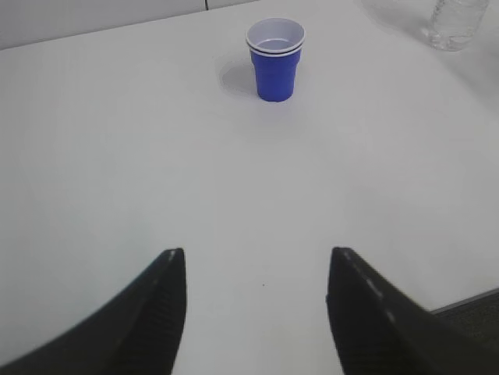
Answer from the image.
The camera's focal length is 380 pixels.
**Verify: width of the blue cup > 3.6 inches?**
No.

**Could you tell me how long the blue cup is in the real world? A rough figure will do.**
4 inches.

